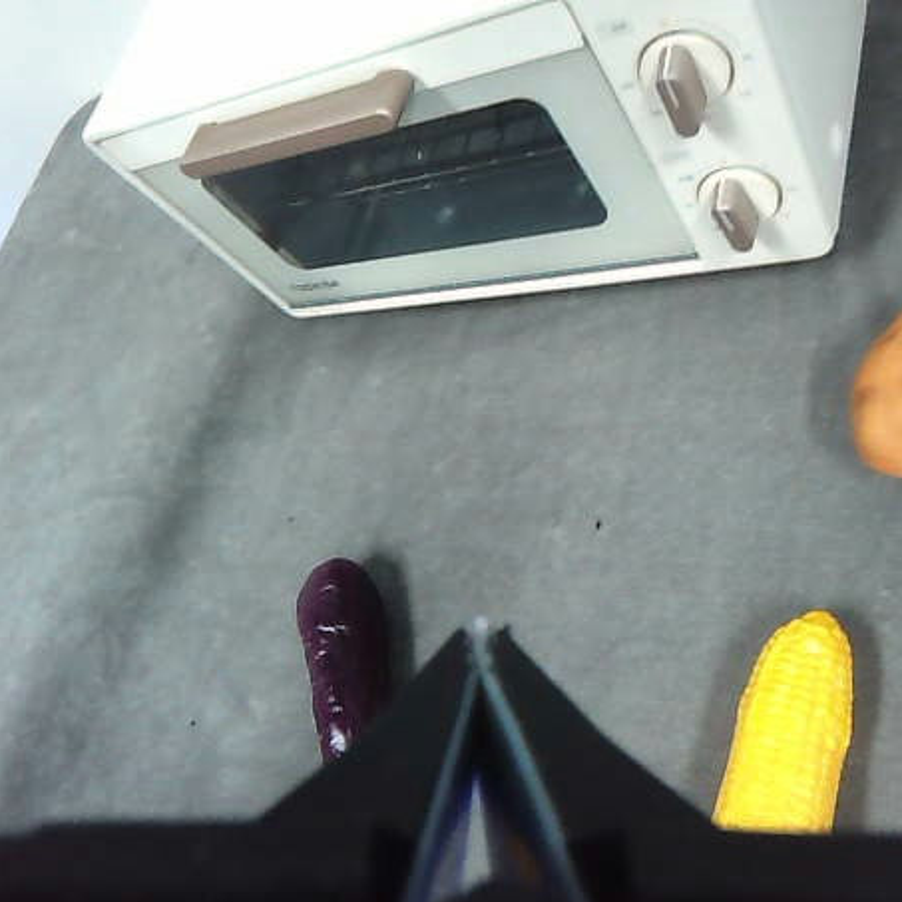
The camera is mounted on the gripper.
How much reach is still needed along the approach axis to get level with the oven located at (474,138)? Answer: 34 centimetres
